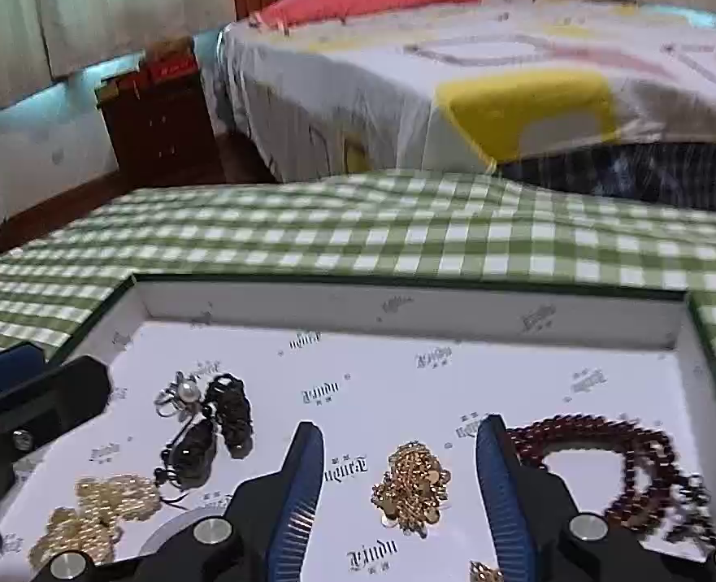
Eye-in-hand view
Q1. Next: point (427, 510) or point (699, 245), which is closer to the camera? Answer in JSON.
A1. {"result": "point (427, 510)"}

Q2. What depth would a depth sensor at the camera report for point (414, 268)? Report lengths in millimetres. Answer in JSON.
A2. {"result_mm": 319}

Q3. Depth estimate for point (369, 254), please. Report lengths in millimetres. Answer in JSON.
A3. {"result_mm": 341}

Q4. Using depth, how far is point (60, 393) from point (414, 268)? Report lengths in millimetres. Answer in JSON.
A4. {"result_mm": 236}

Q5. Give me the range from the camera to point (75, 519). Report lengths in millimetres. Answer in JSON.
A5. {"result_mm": 173}

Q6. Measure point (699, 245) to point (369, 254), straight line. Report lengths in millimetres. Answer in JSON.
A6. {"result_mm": 232}

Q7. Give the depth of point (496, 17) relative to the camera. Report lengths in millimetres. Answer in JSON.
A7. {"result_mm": 1125}

